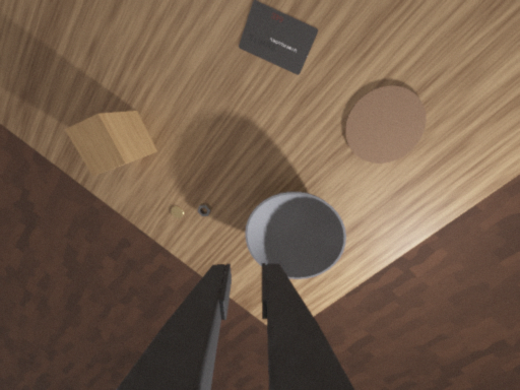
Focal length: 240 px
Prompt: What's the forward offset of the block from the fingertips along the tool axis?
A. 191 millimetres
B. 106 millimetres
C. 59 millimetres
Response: A

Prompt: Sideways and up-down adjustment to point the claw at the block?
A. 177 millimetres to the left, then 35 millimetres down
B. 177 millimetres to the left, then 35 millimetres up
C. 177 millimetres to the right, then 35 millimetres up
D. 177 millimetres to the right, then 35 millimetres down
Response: B

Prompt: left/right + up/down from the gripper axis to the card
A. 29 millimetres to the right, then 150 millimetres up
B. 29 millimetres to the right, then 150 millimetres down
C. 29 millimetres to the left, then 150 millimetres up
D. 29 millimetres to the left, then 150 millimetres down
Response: A

